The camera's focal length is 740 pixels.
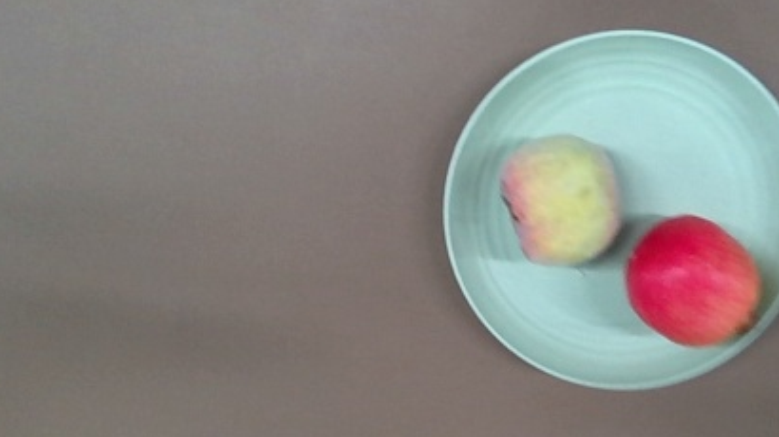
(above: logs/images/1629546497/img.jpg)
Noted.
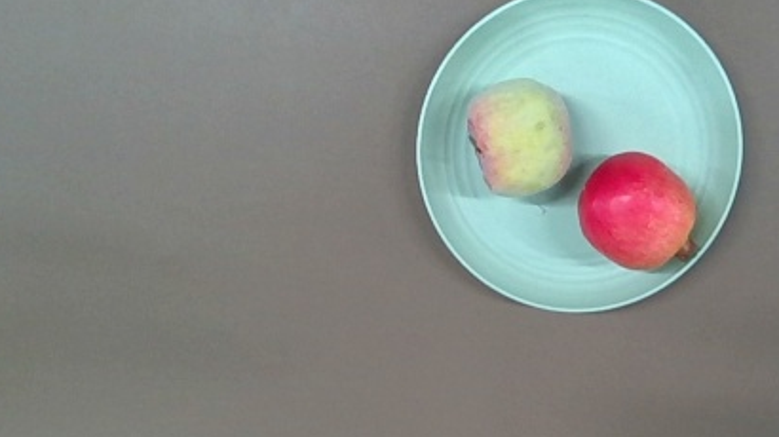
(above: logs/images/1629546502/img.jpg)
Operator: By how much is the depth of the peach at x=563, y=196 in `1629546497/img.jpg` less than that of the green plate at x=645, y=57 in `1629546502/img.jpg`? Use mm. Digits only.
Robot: 115
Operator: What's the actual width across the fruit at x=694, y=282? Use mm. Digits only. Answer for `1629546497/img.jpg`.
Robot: 81
